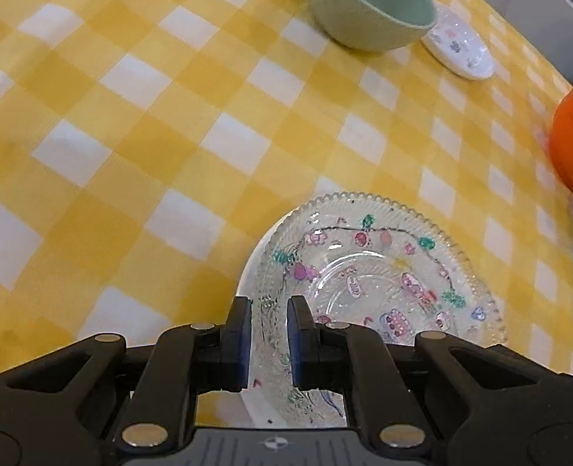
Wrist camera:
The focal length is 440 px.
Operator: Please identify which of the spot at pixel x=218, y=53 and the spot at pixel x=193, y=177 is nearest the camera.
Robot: The spot at pixel x=193, y=177.
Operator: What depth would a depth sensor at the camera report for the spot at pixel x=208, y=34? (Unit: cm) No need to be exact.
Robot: 24 cm.
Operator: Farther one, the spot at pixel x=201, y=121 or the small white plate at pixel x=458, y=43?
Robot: The small white plate at pixel x=458, y=43.
